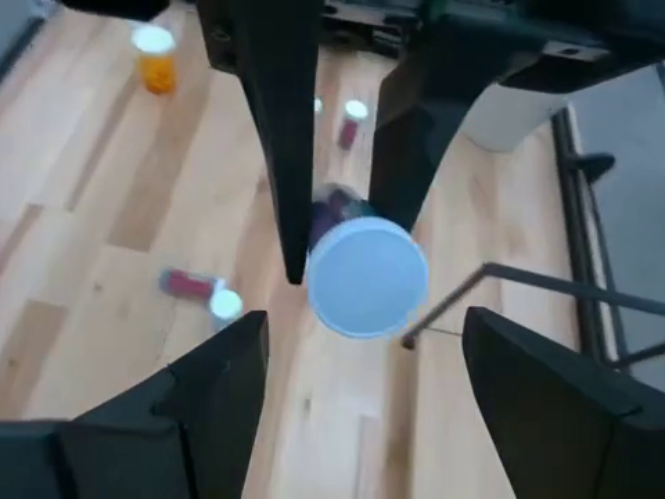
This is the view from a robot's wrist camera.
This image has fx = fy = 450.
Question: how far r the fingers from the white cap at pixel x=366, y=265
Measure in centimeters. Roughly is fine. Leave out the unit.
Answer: 2

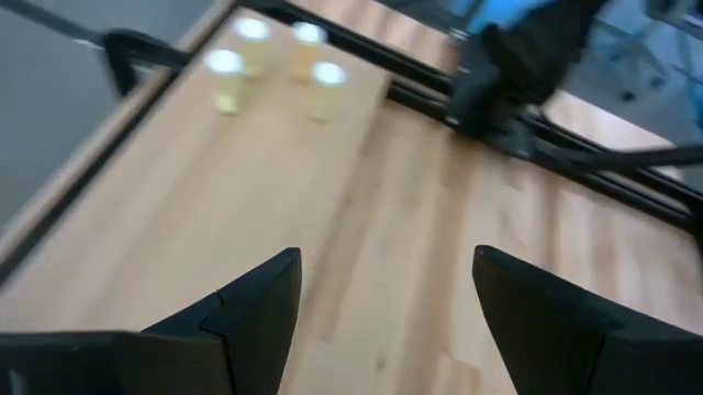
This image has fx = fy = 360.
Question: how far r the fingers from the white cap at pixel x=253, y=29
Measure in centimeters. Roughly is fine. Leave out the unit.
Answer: 30

